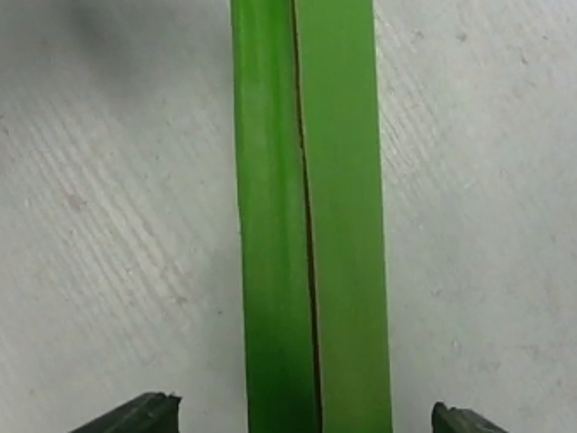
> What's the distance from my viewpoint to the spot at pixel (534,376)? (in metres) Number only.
0.204
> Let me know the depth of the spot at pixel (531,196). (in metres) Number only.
0.201
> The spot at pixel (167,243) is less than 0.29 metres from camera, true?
yes
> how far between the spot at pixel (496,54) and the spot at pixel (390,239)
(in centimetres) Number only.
6.4
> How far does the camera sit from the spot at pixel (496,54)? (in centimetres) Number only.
19.9
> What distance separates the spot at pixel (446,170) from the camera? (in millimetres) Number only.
201
